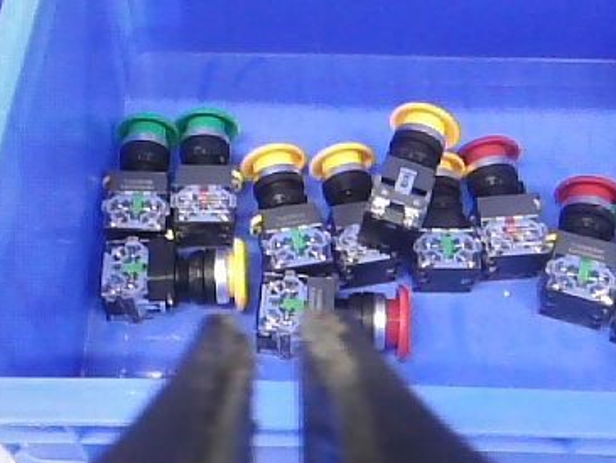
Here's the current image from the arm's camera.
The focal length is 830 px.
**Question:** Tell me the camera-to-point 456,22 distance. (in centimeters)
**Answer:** 52.0 cm.

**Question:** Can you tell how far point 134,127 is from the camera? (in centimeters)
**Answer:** 46.5 cm.

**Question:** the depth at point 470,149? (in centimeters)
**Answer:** 47.6 cm.

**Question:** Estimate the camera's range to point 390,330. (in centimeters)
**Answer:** 41.1 cm.

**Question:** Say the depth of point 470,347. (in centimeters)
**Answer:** 44.1 cm.

